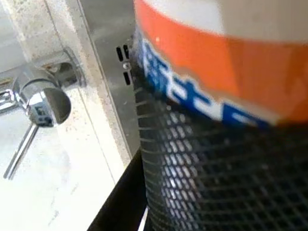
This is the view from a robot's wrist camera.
- What's the 3D distance the faucet at pixel (38,99) to pixel (40,180)?
a) 52.1 centimetres
b) 21.5 centimetres
c) 33.5 centimetres
d) 81.0 centimetres
- b
- Is pixel (74,0) in excess of 20 centimetres from the lens?
a) No
b) Yes
- b
- What's the distance to the faucet at pixel (38,99) from the camera position?
a) 42.6 centimetres
b) 77.5 centimetres
- a
- closer one? pixel (82,214) / pixel (7,51)
a) pixel (82,214)
b) pixel (7,51)
- b
- I'm checking: pixel (58,116) further than 70 centimetres from the camera?
a) Yes
b) No
- b
